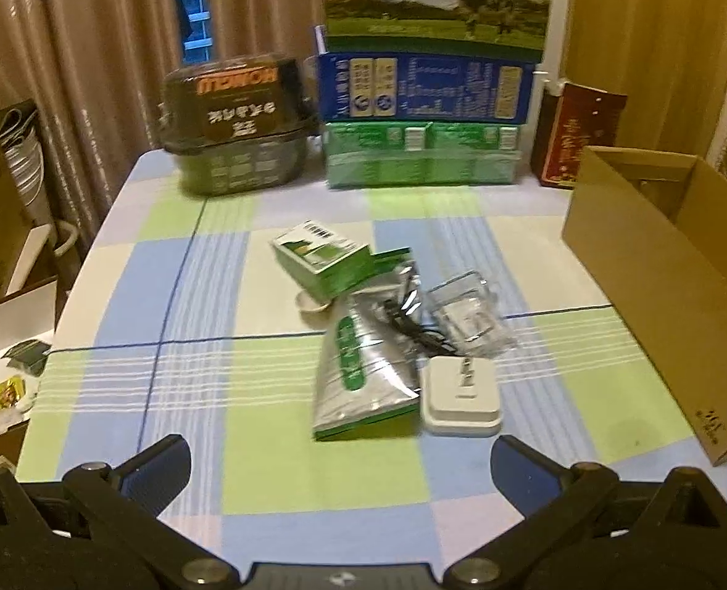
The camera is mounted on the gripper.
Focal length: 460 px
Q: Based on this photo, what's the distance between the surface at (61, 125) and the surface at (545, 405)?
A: 162.2 centimeters
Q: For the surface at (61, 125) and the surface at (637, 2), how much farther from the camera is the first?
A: 62.5 centimeters
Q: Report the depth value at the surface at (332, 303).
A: 44.5 centimeters
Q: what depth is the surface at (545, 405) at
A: 36.2 centimeters
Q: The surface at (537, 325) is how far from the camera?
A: 43.3 centimeters
